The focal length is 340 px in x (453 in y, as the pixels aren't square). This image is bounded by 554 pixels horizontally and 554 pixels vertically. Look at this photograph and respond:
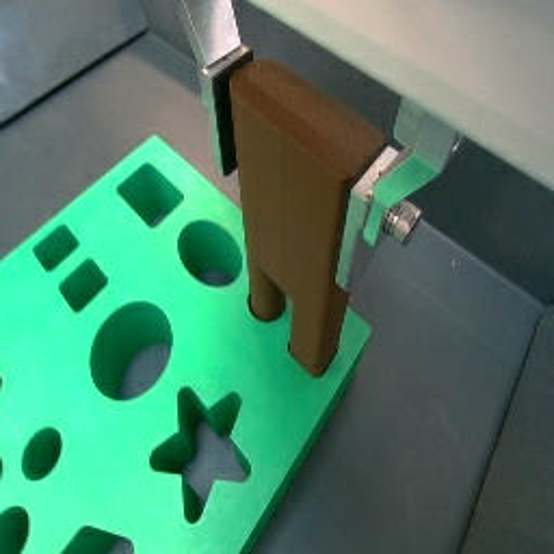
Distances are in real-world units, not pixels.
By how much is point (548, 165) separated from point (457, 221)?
0.272m

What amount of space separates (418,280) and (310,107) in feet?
0.728

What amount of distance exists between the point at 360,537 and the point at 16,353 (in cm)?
24.0

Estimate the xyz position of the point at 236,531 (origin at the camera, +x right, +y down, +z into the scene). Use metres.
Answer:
(-0.017, 0.098, 0.171)

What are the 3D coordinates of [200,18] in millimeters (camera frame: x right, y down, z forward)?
(-26, -72, 124)

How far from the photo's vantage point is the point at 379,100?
303mm

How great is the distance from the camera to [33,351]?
21.7 cm

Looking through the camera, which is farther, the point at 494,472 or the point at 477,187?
the point at 477,187

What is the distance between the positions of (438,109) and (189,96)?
0.403 meters

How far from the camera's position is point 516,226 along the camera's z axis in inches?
10.71

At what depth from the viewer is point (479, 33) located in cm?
6.1

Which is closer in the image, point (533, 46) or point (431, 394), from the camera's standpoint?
point (533, 46)

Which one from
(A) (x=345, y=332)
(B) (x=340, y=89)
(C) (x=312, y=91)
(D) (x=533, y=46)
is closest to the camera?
(D) (x=533, y=46)

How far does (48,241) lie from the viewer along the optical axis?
0.262 m

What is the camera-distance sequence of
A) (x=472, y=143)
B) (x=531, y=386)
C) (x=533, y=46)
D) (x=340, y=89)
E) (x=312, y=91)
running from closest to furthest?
(x=533, y=46), (x=312, y=91), (x=531, y=386), (x=472, y=143), (x=340, y=89)

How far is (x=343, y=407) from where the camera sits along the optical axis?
253 millimetres

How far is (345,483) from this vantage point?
230mm

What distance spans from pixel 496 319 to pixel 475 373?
0.048 metres

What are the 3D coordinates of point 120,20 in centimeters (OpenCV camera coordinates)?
(-21.0, -26.8, 46.7)

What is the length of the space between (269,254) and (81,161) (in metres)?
0.306

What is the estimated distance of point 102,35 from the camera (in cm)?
45.6

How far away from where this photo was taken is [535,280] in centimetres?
28.3

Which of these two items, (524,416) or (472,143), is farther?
(472,143)
